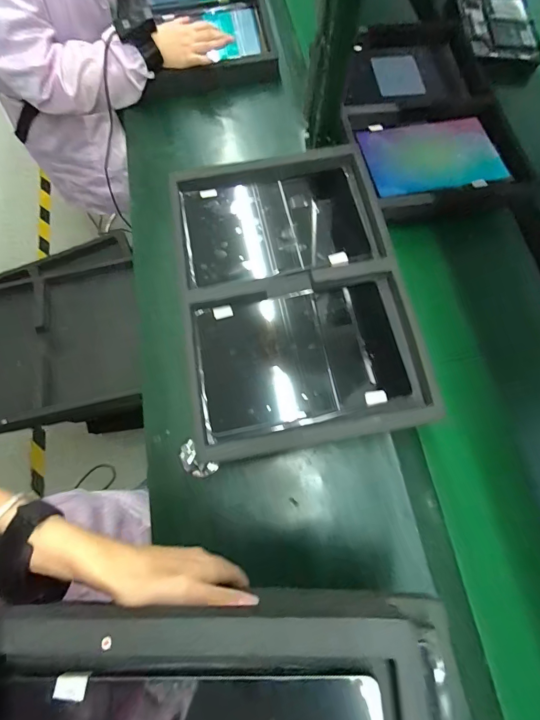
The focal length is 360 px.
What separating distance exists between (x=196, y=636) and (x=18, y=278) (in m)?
0.81

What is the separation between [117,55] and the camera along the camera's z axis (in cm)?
66.1

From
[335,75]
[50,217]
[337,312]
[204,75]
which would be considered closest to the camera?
[337,312]

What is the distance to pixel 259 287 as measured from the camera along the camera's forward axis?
49.4 centimetres

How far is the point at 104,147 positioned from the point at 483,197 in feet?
2.80

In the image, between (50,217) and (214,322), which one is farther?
(50,217)

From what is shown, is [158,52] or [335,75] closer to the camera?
[335,75]

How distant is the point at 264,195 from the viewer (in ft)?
1.78

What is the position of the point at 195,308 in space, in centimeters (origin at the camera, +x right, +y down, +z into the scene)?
(-10.2, -7.1, 48.7)

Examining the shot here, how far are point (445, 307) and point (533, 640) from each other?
58.2 cm

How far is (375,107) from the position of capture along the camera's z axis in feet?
2.09

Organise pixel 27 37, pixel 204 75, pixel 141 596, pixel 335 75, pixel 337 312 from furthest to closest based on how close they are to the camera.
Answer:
pixel 204 75
pixel 27 37
pixel 335 75
pixel 337 312
pixel 141 596

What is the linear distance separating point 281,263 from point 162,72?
1.760 feet

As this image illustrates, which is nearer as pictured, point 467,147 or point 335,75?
point 335,75

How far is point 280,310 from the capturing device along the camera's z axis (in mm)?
487

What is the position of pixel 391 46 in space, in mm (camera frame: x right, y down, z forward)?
(259, -667, 741)

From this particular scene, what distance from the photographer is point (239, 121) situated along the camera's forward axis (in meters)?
0.74

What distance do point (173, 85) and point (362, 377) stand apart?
71.6cm

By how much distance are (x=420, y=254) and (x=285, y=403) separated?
41.1 cm

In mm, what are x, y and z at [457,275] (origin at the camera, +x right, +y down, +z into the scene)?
(353, -160, 665)

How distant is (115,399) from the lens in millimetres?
638

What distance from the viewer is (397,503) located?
496 millimetres

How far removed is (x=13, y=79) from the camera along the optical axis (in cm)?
64.2
